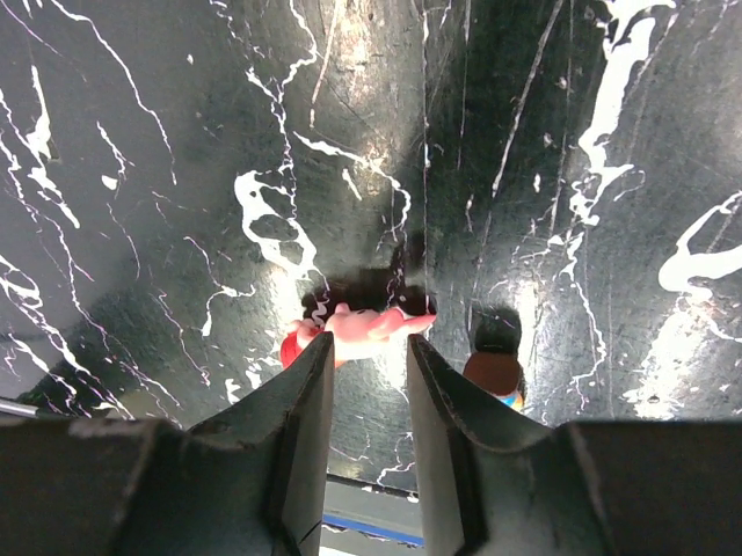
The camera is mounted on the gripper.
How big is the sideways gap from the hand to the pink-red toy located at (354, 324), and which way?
left 5 mm
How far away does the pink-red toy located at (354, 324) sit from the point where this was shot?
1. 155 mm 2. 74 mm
1
